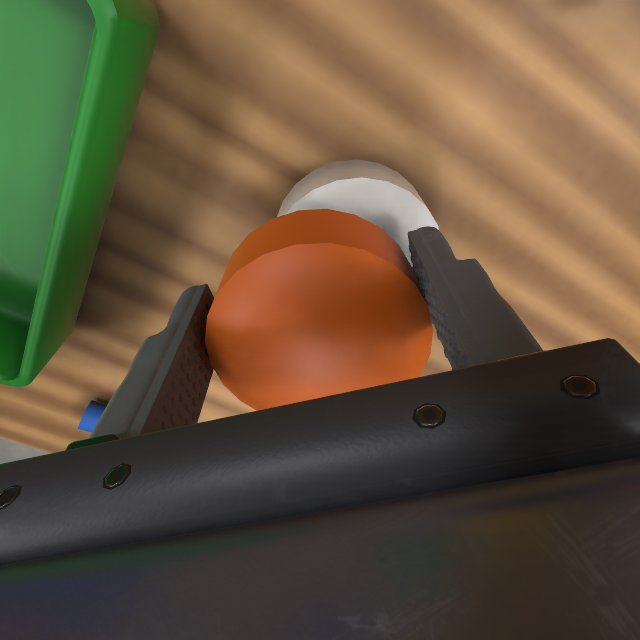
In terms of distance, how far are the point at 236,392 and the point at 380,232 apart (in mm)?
73

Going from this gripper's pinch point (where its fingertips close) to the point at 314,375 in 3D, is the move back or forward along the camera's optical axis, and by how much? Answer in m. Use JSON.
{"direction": "back", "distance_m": 0.022}

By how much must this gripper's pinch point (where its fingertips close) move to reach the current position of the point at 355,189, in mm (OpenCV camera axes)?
(17, -35, 3)

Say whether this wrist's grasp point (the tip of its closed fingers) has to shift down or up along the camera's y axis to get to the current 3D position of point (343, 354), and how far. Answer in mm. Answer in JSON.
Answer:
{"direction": "down", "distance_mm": 25}

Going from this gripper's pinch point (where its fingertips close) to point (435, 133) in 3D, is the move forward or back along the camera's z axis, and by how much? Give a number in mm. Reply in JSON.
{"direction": "forward", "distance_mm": 21}

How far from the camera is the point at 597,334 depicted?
0.772 feet

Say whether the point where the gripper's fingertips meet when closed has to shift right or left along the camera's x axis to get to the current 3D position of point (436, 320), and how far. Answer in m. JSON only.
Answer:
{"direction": "right", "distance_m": 0.036}

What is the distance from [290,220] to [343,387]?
5.7cm

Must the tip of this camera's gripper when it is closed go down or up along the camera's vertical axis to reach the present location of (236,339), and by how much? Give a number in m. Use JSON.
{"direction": "down", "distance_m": 0.020}

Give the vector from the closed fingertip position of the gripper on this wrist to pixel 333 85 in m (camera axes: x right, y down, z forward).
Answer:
(0.009, -0.078, 0.010)

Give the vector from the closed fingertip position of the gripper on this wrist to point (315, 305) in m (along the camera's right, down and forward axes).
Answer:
(0.002, 0.010, -0.036)

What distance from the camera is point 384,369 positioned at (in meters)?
0.133

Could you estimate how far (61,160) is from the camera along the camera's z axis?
175 mm

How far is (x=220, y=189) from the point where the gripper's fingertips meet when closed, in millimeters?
69

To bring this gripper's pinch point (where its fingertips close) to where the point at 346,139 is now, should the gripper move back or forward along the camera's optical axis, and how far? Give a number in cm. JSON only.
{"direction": "forward", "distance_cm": 2.2}

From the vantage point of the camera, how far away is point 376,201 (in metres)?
0.158

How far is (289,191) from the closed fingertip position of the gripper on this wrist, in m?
0.056

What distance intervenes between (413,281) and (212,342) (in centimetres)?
6.5

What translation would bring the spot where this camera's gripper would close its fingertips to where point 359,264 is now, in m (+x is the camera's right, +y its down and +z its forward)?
(0.014, -0.001, -0.038)

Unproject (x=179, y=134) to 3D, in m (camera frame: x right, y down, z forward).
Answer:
(-0.059, -0.077, 0.175)
